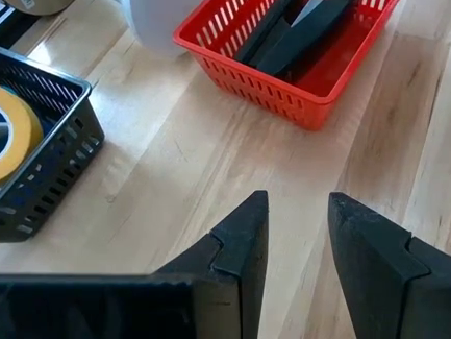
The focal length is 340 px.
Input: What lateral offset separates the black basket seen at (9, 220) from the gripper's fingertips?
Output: Left by 6.4 inches.
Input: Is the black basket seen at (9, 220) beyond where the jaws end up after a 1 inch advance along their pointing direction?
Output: Yes.
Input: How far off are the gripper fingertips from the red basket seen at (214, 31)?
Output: Approx. 7.2 inches.
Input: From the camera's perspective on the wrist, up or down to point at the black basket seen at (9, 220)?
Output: Down.
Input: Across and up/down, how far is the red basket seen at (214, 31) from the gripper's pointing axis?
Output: Left by 2.0 inches, up by 2.2 inches.
